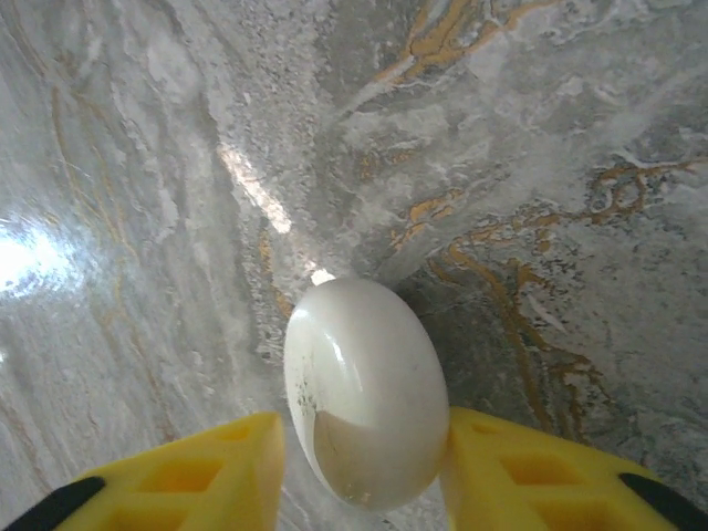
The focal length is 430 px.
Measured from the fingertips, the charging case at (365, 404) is 2.0 cm away.
